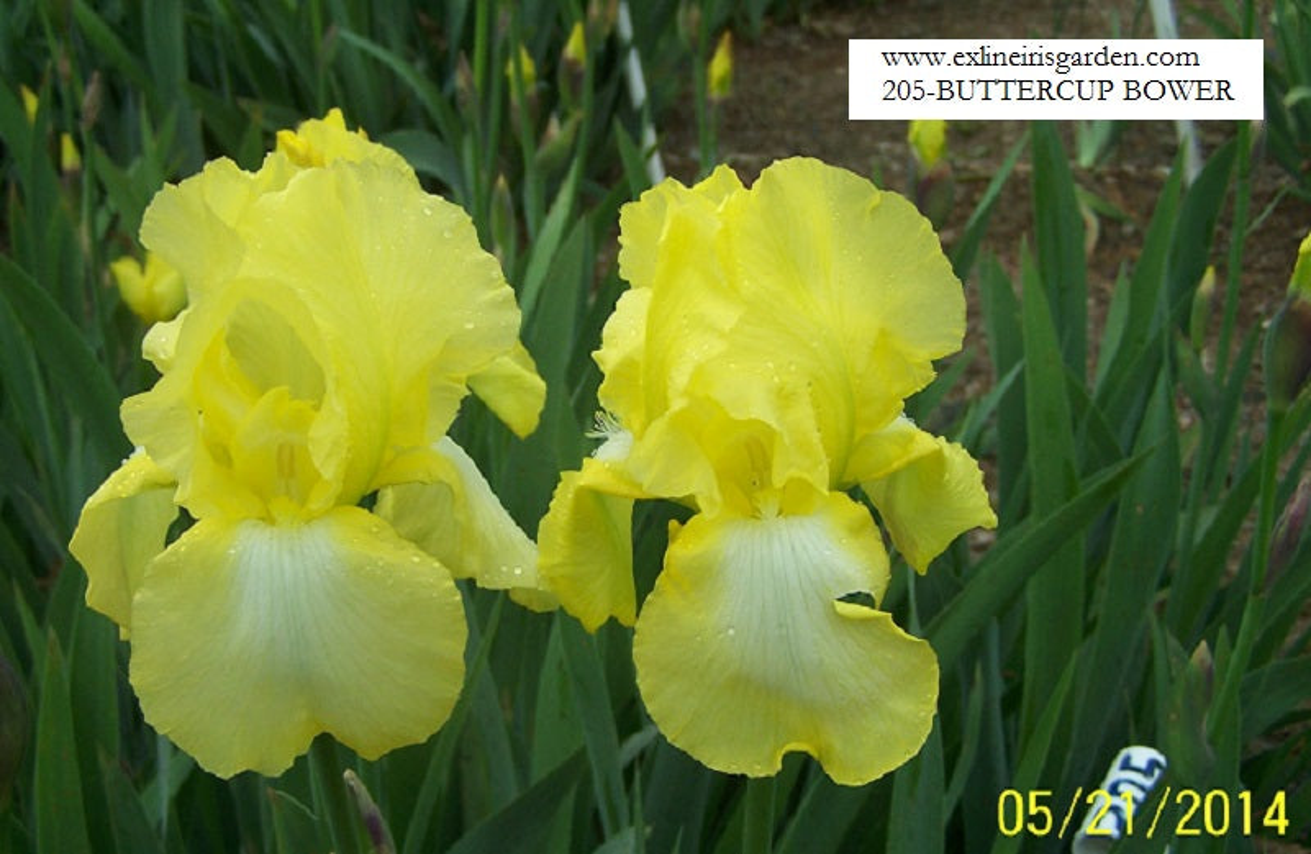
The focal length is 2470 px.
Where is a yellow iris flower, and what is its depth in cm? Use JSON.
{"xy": [305, 459], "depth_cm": 61.3}
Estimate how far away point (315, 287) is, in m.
0.606
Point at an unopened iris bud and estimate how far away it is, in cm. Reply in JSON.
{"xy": [931, 169], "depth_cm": 105.2}
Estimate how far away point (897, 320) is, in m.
0.637
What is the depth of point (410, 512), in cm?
65.2
